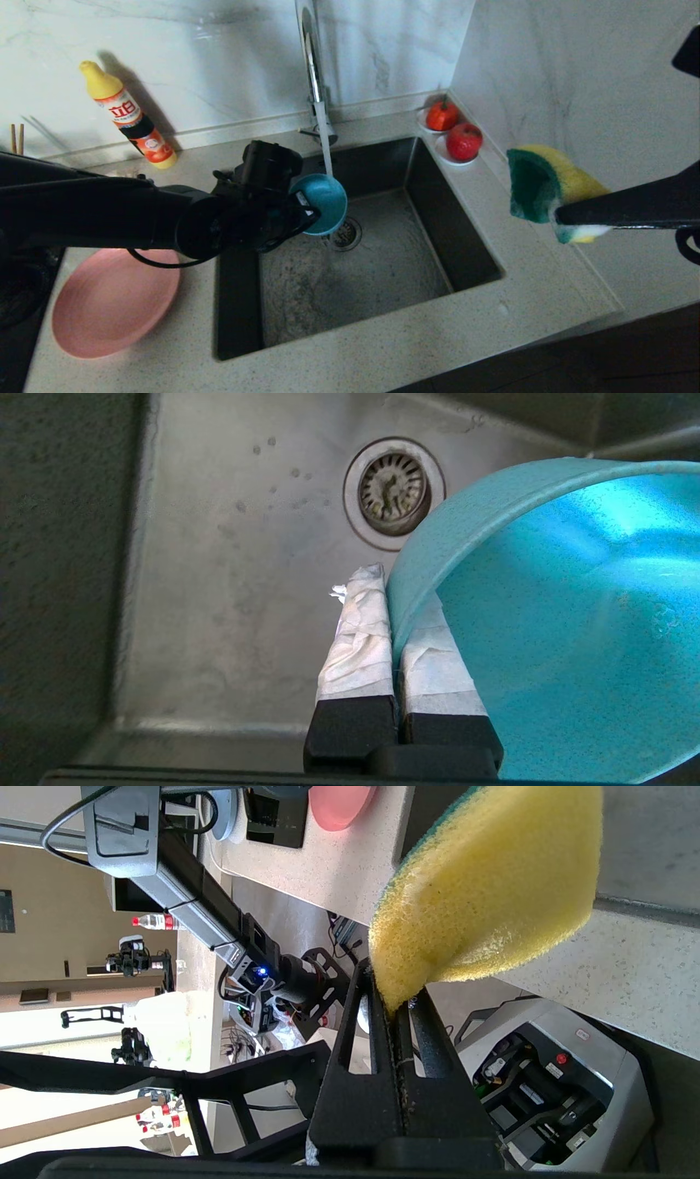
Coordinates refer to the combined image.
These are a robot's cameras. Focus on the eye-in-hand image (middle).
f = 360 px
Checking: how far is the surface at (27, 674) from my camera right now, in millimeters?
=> 191 millimeters.
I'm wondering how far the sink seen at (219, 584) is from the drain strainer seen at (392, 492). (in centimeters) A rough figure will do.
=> 20 centimeters.
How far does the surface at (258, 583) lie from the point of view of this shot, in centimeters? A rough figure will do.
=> 35 centimeters.
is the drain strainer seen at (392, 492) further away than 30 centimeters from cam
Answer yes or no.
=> Yes.
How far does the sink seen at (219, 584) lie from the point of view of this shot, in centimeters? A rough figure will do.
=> 34 centimeters.
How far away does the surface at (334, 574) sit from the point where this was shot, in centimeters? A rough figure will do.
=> 37 centimeters.
